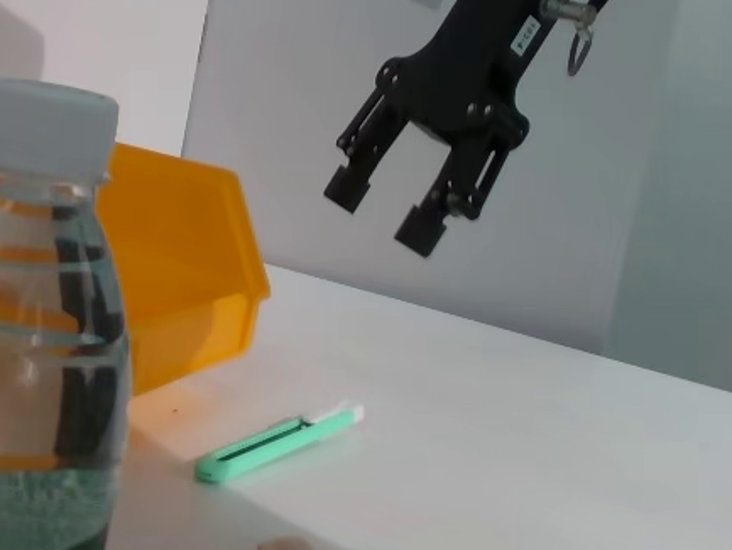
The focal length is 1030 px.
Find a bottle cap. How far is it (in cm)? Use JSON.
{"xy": [32, 127], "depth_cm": 21.8}
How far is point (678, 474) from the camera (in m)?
0.580
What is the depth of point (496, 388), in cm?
67.6
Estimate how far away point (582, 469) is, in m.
0.559
